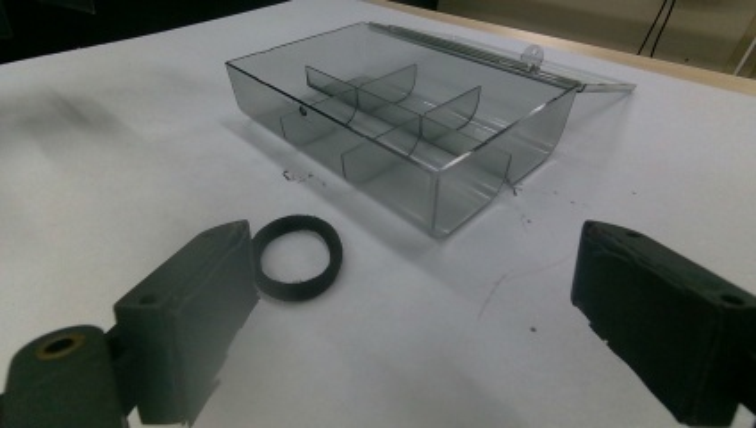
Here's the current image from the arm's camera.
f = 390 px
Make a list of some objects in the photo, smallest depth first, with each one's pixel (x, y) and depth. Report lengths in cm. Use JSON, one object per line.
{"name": "black rubber ring", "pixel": [314, 288], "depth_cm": 16.3}
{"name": "clear plastic compartment box", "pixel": [430, 127], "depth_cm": 22.8}

